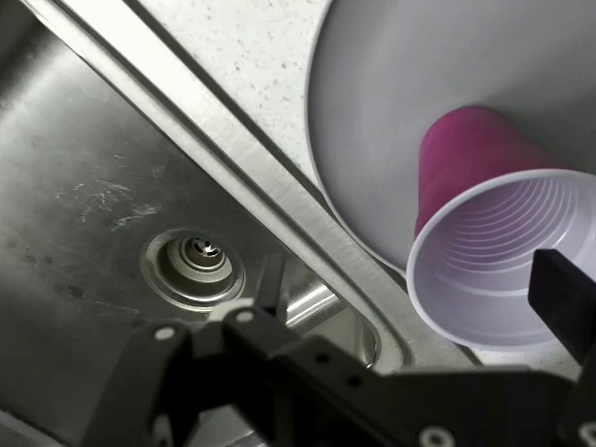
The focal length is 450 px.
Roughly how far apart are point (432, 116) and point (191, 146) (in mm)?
154

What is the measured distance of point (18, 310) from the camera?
55.1 centimetres

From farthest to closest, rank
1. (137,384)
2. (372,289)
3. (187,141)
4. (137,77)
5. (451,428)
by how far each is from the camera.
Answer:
1. (372,289)
2. (187,141)
3. (137,77)
4. (137,384)
5. (451,428)

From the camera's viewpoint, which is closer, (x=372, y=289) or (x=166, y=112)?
(x=166, y=112)

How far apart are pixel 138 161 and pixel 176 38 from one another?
214 millimetres

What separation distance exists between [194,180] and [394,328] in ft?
0.79

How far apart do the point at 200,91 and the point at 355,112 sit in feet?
0.31

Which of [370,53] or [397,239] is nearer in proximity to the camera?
[370,53]

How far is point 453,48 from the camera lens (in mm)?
246

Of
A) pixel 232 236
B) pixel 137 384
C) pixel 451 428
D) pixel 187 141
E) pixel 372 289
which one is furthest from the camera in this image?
pixel 232 236

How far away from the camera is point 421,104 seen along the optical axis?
0.26 metres

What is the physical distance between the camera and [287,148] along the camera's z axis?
29.1 cm

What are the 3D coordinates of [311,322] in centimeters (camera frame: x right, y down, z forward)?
(1.5, 10.9, 50.1)

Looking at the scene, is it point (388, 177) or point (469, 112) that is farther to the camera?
point (388, 177)

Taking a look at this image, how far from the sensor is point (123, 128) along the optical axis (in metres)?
0.43

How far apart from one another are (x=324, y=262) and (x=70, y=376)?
16.31 inches

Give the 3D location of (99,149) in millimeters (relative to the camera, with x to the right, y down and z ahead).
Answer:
(-190, -72, 447)

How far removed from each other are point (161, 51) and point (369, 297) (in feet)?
0.73

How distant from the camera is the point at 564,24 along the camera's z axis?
9.23 inches

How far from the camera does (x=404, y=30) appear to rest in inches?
9.60

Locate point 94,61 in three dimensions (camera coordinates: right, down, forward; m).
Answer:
(-0.120, -0.096, 0.275)

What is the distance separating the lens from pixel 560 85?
25.0 cm

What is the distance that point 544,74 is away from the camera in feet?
0.81
